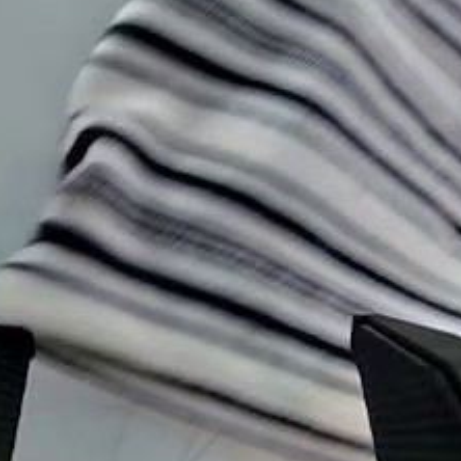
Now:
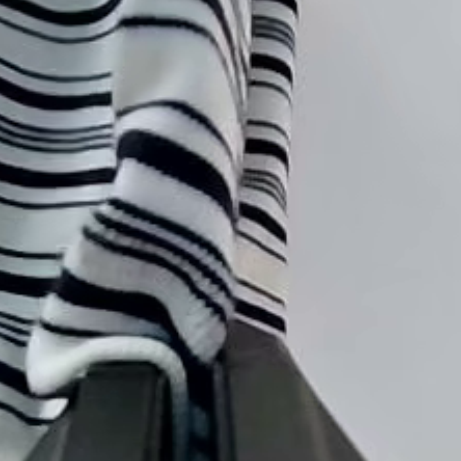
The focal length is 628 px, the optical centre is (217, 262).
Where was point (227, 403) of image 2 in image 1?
on the gripper
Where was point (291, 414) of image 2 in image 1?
on the gripper
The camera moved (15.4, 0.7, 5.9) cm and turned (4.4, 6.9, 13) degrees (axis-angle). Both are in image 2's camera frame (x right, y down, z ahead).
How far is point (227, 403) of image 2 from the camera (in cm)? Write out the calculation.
Match in image 1: it moves with the camera, so can't triangulate
Depth by eye ~ 7.2 cm
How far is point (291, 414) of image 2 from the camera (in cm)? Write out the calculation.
Match in image 1: it moves with the camera, so can't triangulate
Depth by eye ~ 7.0 cm
